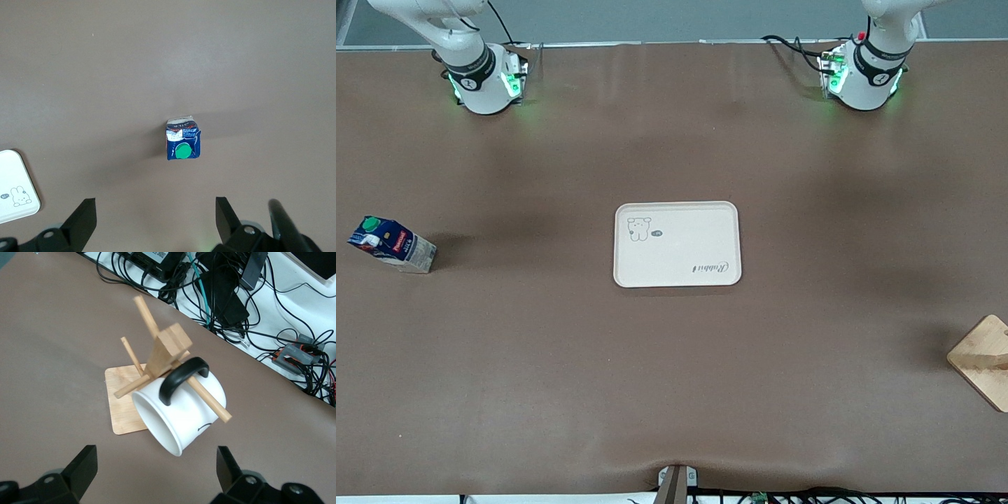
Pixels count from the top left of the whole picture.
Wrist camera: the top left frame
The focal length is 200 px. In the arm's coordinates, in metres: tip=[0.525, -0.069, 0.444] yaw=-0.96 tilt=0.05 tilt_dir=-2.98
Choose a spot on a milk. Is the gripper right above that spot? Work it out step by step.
Milk: at (182, 140)
Where the gripper would land: (165, 136)
Gap right in the picture ~ 0.035 m
Gap up in the picture ~ -0.006 m
Picture right, in the arm's axes = (cos(yaw), sin(yaw)) = (cos(-0.96), sin(-0.96)) = (0.574, -0.819)
Picture up, in the arm's axes = (-sin(yaw), cos(yaw)) = (0.819, 0.574)
Move = gap right * picture right + gap up * picture up = 0.035 * (0.574, -0.819) + (-0.006) * (0.819, 0.574) = (0.015, -0.032) m
New position = tip + move = (0.525, -0.069) + (0.015, -0.032) = (0.540, -0.101) m
Length of the move = sqrt(0.015**2 + (-0.032)**2) = 0.035 m
Lined up (within 0.02 m)? 0.035 >= 0.02, so no
